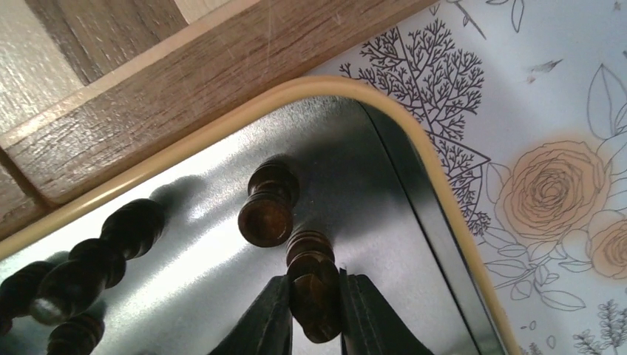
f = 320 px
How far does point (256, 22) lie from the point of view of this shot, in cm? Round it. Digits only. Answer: 7
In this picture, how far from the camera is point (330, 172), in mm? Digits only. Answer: 106
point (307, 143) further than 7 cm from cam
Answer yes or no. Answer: Yes.
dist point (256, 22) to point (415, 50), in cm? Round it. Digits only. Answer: 5
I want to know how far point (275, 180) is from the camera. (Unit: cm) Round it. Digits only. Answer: 9
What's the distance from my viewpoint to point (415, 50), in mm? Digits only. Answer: 101
